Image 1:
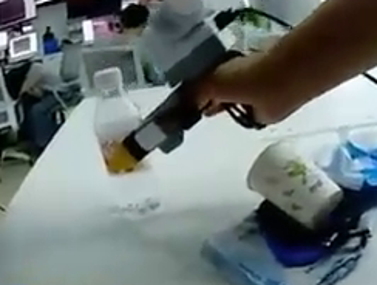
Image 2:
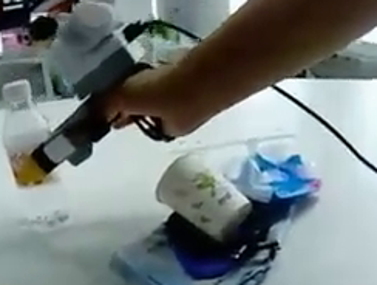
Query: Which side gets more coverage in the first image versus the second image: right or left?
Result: left
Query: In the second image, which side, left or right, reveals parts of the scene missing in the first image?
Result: right
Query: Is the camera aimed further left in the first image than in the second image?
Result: yes
